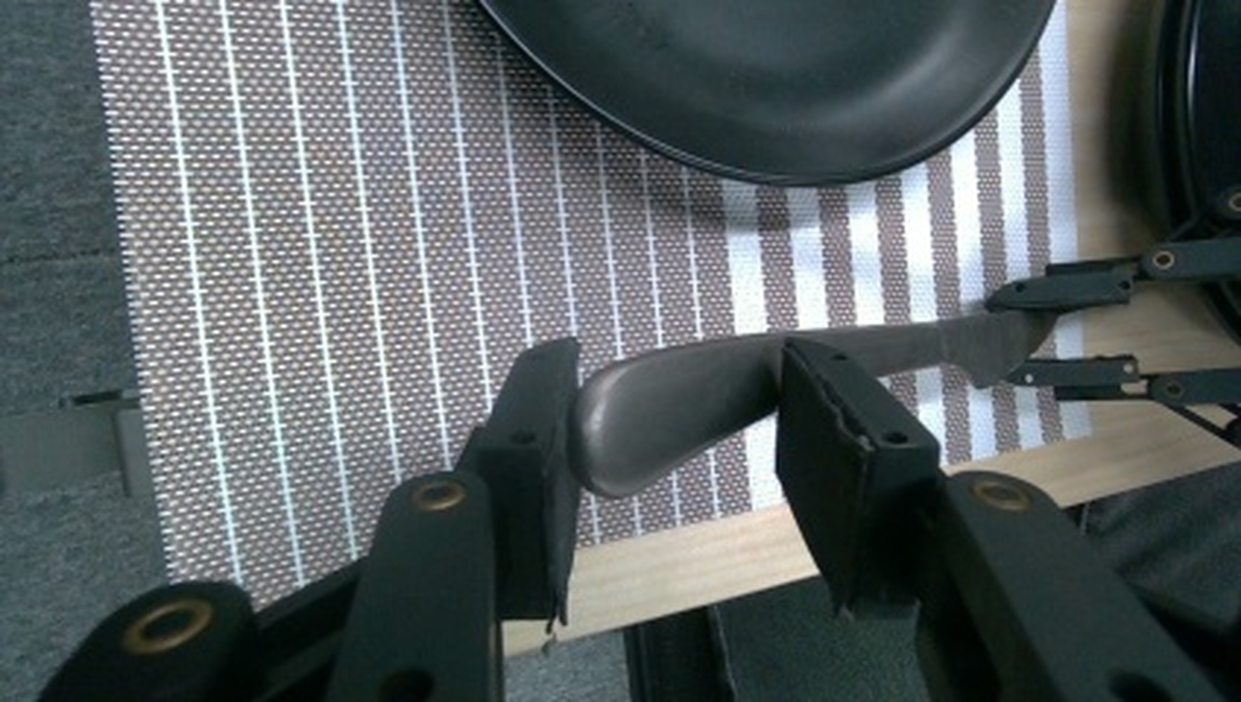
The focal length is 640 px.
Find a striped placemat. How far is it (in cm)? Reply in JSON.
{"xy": [393, 220], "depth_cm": 16.2}
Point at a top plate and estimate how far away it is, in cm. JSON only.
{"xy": [782, 92], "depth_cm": 18.4}
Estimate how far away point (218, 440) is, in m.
0.150
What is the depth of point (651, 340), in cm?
18.6
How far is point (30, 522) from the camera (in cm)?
65.9
